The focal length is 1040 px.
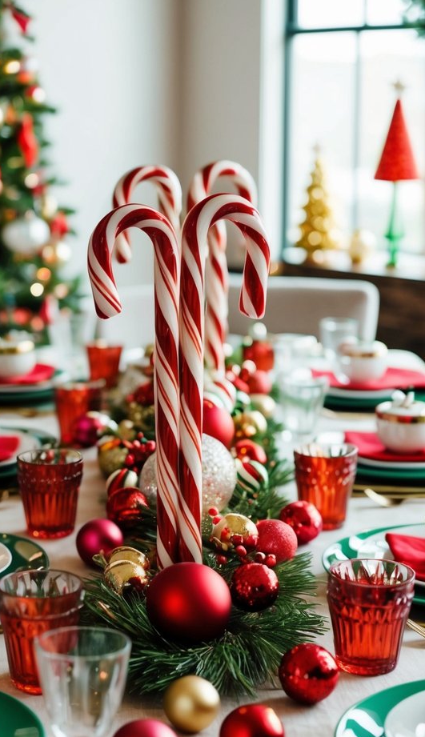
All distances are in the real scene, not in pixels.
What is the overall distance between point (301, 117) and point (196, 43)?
68 centimetres

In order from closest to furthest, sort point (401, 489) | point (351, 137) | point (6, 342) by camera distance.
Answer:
point (401, 489)
point (6, 342)
point (351, 137)

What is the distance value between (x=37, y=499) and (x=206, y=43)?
4475 mm

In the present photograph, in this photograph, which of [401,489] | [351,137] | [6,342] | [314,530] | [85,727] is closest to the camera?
[85,727]

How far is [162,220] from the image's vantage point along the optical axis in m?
1.07

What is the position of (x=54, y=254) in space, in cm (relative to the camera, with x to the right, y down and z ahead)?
(-66, -48, 434)

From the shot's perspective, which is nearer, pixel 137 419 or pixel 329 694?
pixel 329 694

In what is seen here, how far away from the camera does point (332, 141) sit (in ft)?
17.2

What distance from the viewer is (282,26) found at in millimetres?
5217

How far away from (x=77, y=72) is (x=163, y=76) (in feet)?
1.93

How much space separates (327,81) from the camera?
203 inches

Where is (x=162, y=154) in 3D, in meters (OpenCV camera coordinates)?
(-0.26, -1.13, 5.53)

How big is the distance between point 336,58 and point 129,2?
107 cm

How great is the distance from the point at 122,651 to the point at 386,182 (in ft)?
13.4

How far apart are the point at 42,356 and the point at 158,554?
1.44 m

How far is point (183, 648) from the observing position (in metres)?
0.94

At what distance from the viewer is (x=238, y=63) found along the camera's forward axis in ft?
17.2

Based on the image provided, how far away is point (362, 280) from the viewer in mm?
4514

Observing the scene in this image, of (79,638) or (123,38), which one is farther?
(123,38)

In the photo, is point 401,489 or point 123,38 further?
point 123,38

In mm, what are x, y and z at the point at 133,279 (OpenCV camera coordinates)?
(-422, -472, 5521)

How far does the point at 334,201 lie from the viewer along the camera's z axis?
4856 millimetres

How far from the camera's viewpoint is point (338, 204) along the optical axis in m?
4.89
